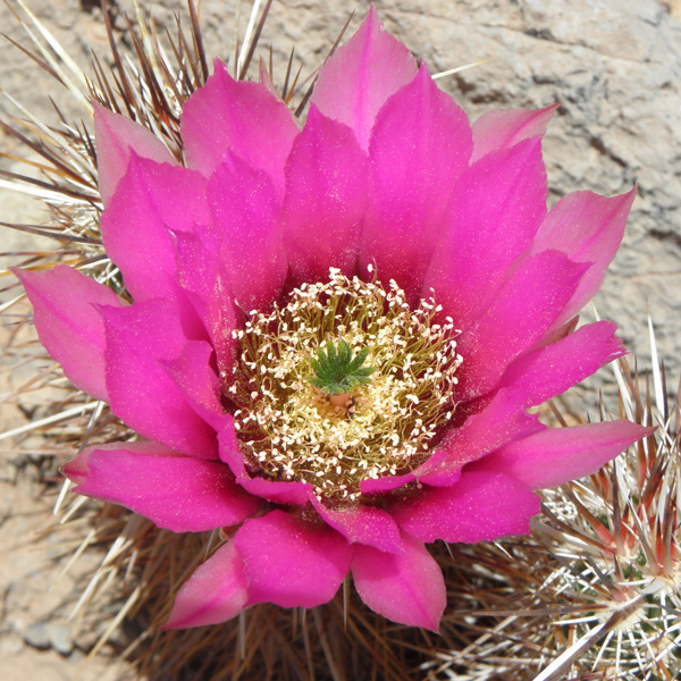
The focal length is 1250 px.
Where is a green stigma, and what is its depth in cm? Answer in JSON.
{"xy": [339, 369], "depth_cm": 15.2}
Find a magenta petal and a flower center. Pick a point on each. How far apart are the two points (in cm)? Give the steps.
Magenta petal: at (412, 178), depth: about 15.0 cm
Flower center: at (342, 385), depth: about 15.2 cm
Gap in the image plane: about 2.6 cm
Depth gap = 15.2 - 15.0 = 0.2 cm
Distance = sqrt(gap in the image plane^2 + depth gap^2) = sqrt(2.6^2 + 0.2^2) = 2.6 cm
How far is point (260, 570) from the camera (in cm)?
12.7
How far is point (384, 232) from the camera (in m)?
0.156
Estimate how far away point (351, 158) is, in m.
0.148
